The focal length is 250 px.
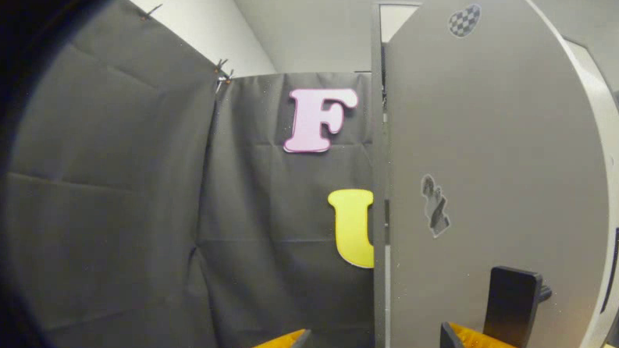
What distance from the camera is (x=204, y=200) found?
918 mm

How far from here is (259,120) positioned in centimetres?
103.2

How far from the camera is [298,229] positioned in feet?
2.908

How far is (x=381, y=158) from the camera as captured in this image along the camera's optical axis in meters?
0.336

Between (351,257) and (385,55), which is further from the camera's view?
(351,257)

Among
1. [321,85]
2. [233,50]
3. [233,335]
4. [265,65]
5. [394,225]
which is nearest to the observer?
[394,225]

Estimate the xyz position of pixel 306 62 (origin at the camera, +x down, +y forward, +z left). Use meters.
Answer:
(-1.376, 2.490, 0.103)

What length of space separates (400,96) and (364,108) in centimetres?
74.5

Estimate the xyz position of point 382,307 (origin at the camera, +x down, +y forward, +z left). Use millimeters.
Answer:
(214, 296, -96)

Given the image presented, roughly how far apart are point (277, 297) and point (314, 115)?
0.822m

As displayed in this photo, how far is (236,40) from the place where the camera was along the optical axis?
66.71 inches

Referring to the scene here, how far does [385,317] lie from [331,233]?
0.585 m

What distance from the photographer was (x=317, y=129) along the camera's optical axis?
1.006m

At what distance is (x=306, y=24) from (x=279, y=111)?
149.2 cm

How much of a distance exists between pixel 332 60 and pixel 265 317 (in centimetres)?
258.1

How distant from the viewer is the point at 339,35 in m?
2.005

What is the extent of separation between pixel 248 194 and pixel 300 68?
2.207m

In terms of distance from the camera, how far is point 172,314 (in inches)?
23.74

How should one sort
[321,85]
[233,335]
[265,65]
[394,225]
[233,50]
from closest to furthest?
[394,225], [233,335], [321,85], [233,50], [265,65]

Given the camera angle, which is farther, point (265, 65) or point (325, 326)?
point (265, 65)

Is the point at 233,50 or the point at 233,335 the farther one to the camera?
the point at 233,50

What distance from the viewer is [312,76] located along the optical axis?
110.3 centimetres

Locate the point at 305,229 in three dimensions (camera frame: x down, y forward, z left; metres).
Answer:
(0.227, 0.884, 0.018)
